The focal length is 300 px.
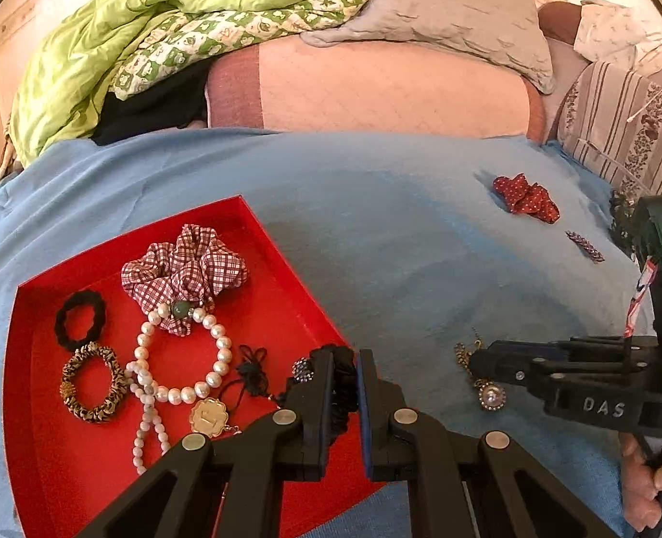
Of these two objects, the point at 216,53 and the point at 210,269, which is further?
the point at 216,53

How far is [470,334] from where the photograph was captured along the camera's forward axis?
0.646 ft

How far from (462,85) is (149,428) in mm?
715

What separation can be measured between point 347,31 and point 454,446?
0.590 m

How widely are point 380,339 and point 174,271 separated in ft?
0.499

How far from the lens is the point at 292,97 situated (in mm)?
456

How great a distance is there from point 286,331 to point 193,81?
515 millimetres

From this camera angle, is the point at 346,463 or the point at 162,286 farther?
the point at 162,286

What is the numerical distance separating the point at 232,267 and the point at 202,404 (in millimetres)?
89

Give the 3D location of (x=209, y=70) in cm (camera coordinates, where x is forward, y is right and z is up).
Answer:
(42.5, -23.1, 37.1)

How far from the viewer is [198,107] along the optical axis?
47.2cm

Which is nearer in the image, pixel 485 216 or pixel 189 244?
pixel 189 244

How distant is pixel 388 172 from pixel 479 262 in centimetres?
17.5

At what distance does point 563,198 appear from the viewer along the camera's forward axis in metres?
0.380

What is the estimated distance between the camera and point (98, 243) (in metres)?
0.240

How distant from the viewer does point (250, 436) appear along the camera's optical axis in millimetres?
69

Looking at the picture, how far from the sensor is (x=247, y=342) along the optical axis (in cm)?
18.1

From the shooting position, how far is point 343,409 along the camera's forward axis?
107 millimetres

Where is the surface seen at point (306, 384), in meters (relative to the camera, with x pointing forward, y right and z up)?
(0.097, -0.009, -0.040)

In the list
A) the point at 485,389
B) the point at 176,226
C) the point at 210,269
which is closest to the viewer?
the point at 485,389

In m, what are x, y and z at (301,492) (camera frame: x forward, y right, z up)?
(0.119, -0.017, -0.113)

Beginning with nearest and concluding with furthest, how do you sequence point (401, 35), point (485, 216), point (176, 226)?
point (176, 226) < point (485, 216) < point (401, 35)

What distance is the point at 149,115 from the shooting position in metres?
0.429
